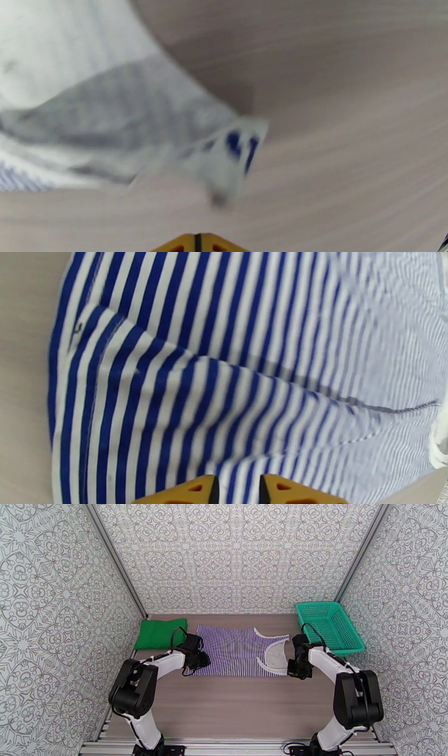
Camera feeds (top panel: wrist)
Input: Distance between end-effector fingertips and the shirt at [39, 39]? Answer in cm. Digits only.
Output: 11.9
